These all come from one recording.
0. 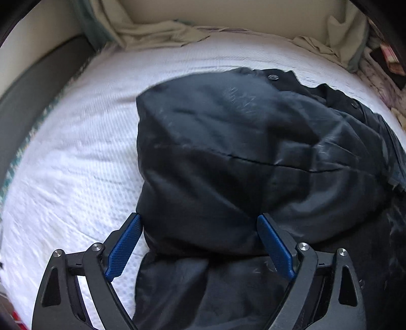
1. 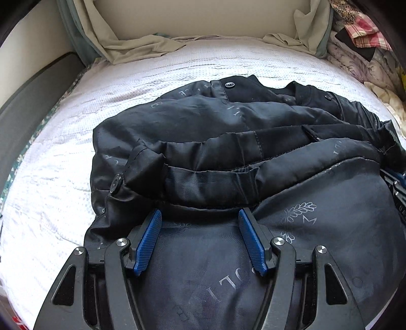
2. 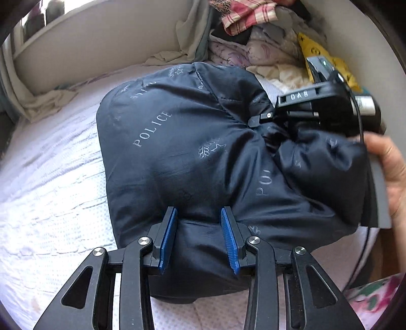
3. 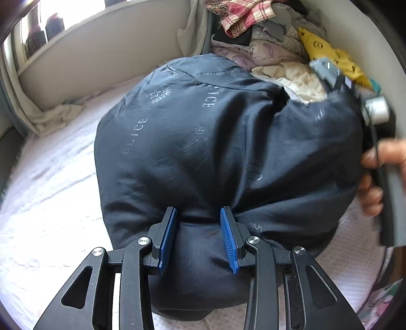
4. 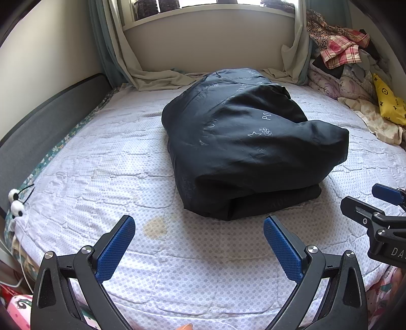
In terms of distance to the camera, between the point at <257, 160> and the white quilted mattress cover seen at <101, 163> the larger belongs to the white quilted mattress cover seen at <101, 163>.
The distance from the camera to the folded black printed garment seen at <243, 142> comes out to 6.6 inches.
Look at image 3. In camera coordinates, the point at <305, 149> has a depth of 3.6 inches.
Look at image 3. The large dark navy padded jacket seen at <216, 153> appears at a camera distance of 4.7 inches.
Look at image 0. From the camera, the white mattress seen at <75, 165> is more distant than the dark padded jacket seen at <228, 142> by 3.7 inches.
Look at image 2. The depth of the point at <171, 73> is 8.9 inches.
